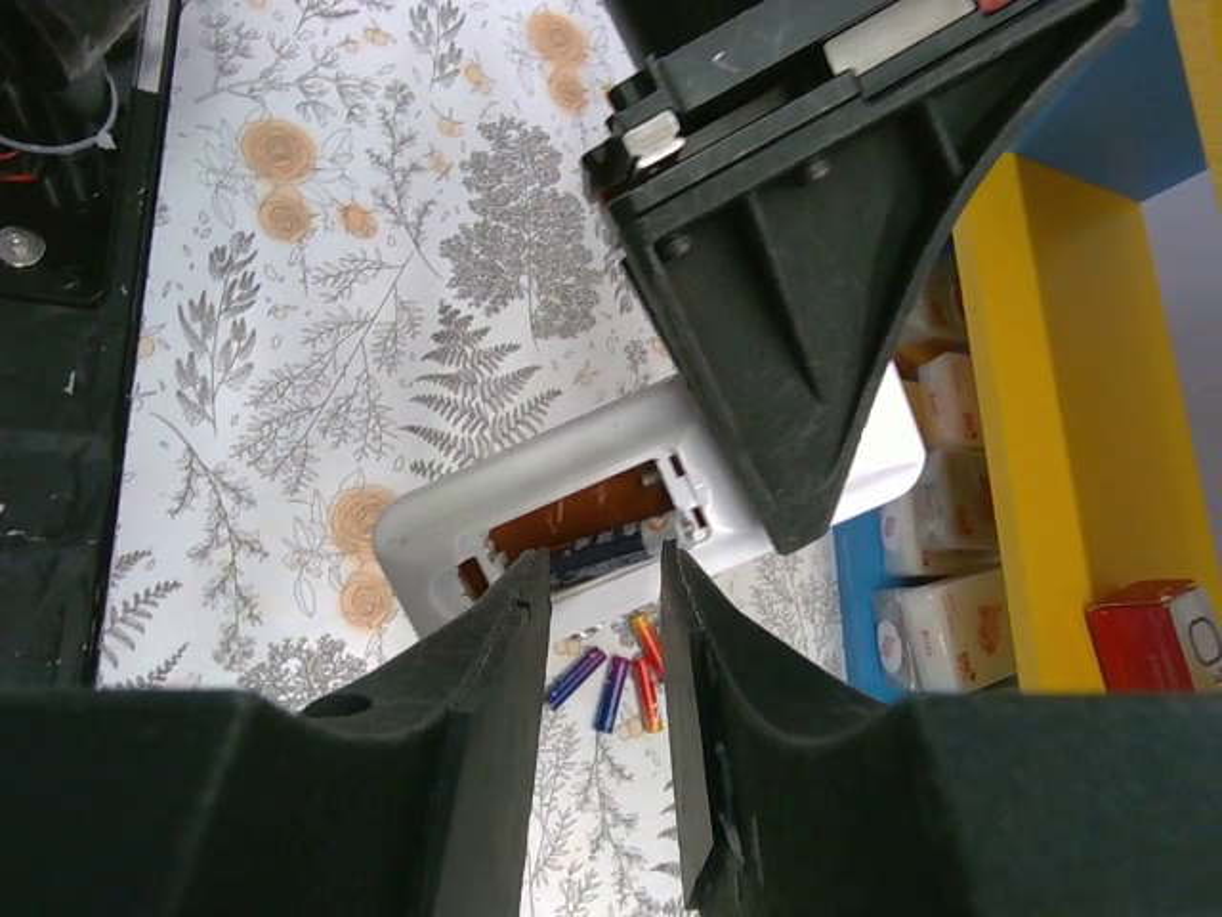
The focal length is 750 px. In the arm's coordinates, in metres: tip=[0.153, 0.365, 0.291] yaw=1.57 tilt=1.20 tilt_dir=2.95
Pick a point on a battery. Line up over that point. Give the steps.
Battery: pixel (608, 553)
Spot straight below the gripper: (372, 638)
Error right in the image: about 0.012 m
Error up in the image: about 0.007 m
Image right, in the arm's axes = (cos(yaw), sin(yaw)) = (cos(1.57), sin(1.57)) = (0.001, 1.000)
Image up, in the arm's axes = (-sin(yaw), cos(yaw)) = (-1.000, 0.001)
Move = error right * image right + error up * image up = 0.012 * (0.001, 1.000) + 0.007 * (-1.000, 0.001) = (-0.007, 0.012) m
Target = tip + move = (0.153, 0.365) + (-0.007, 0.012) = (0.146, 0.377) m
Length of the move = sqrt((-0.007)^2 + 0.012^2) = 0.014 m
Lined up to begin with (within 0.02 m)? 0.014 < 0.02, so yes
